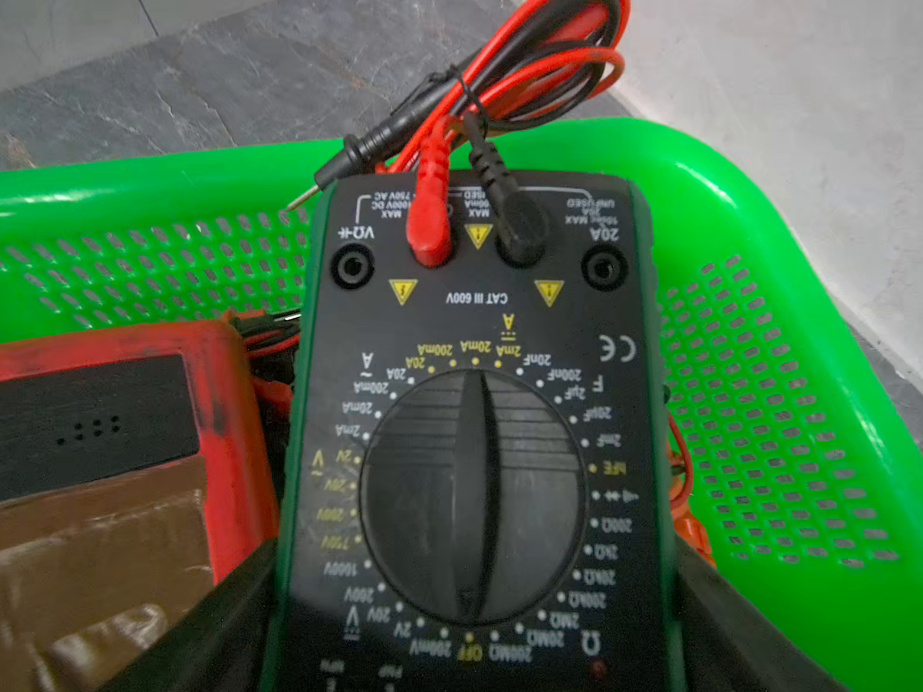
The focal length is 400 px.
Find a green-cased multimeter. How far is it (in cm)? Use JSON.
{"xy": [476, 563], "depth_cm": 7.5}
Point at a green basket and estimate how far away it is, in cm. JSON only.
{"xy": [63, 249], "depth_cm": 14.0}
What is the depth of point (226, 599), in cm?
7.9
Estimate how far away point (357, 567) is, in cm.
7.9
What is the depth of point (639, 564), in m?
0.08
